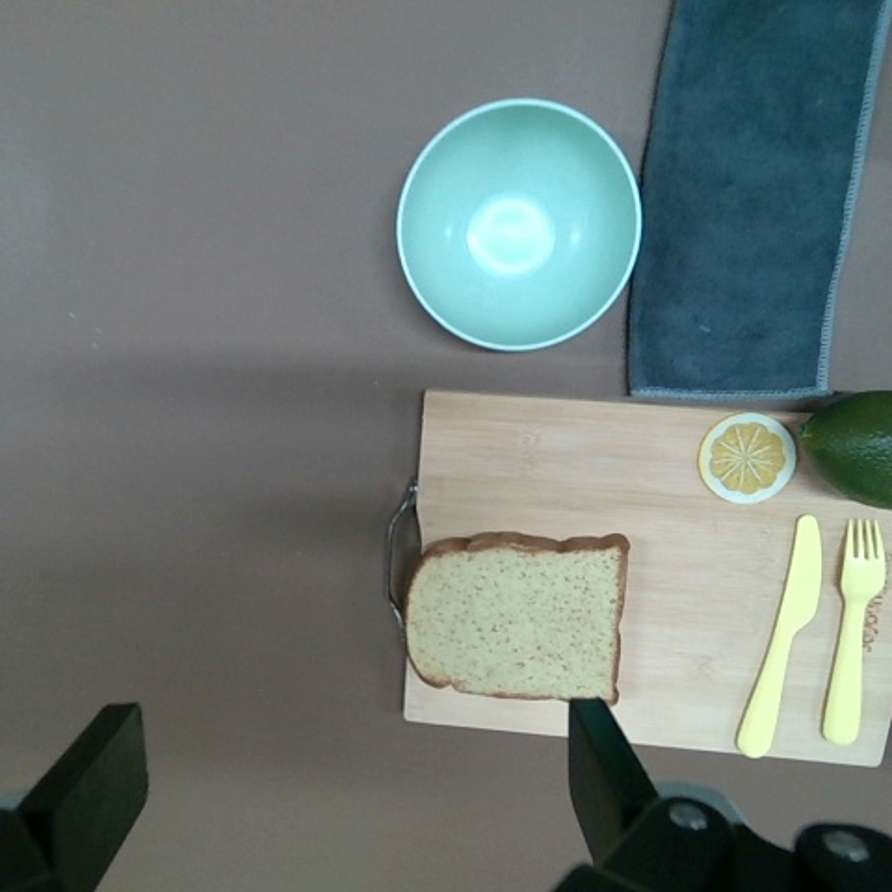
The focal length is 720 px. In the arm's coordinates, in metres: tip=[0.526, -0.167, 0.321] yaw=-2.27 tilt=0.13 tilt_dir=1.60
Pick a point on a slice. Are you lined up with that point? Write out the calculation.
Slice: at (510, 612)
Going straight down, the gripper lands at: (432, 442)
Offset right in the picture ≈ 0.052 m
Offset up in the picture ≈ -0.109 m
Picture right, in the arm's axes = (cos(yaw), sin(yaw)) = (cos(-2.27), sin(-2.27)) = (-0.644, -0.765)
Picture up, in the arm's axes = (-sin(yaw), cos(yaw)) = (0.765, -0.644)
Move = offset right × picture right + offset up × picture up = 0.052 × (-0.644, -0.765) + (-0.109) × (0.765, -0.644) = (-0.117, 0.030) m
New position = tip + move = (0.526, -0.167) + (-0.117, 0.030) = (0.409, -0.137) m
Length of the move = √((-0.117)² + 0.030²) = 0.121 m
Lined up (within 0.02 m)? 0.121 ≥ 0.02, so no
